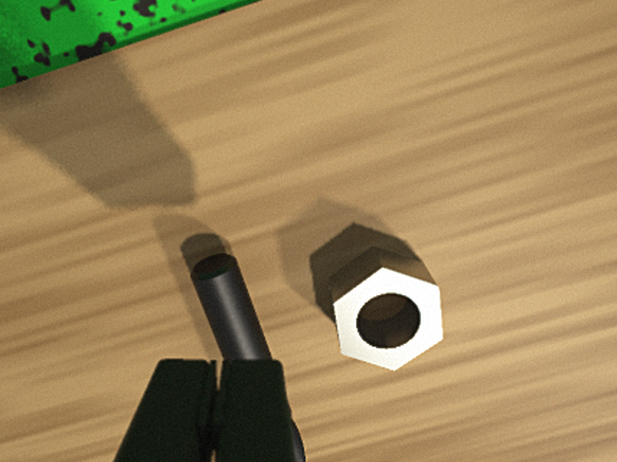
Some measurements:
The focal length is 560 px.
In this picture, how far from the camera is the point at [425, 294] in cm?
14.0 cm
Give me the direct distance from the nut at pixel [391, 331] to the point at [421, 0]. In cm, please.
8.3 cm
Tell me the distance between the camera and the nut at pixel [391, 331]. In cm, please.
15.2 cm
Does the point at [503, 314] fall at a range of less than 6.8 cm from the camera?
nope
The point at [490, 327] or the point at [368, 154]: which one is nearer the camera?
the point at [368, 154]
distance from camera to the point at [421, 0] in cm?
12.6 cm
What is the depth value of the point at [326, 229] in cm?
14.6 cm
